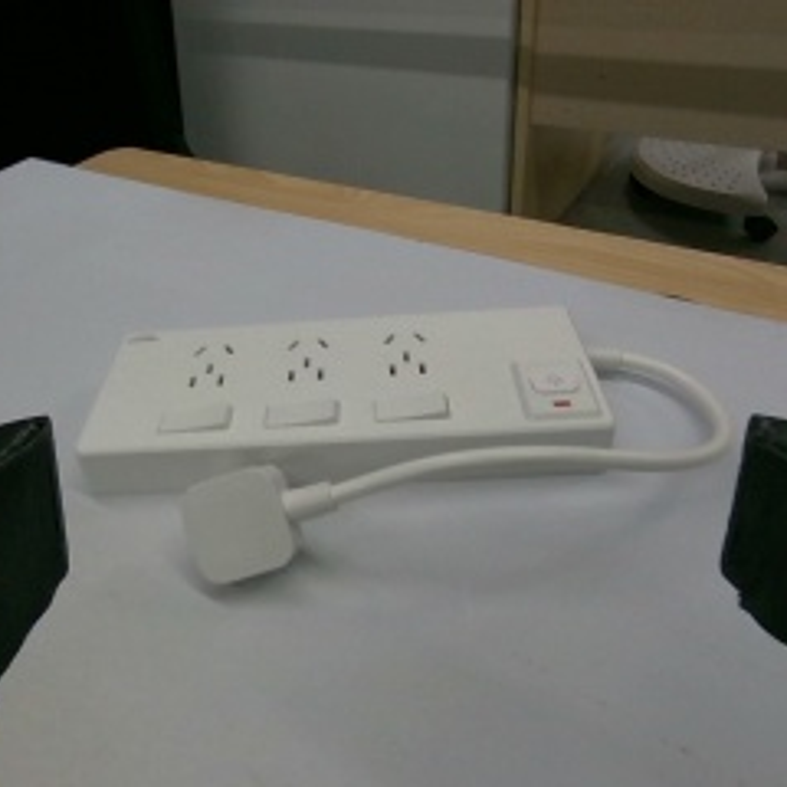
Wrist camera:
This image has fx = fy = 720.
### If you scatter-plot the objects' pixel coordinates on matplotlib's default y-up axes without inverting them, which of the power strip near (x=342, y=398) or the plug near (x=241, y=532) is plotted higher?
the plug

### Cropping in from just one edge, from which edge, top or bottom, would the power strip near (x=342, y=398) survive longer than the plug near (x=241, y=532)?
bottom

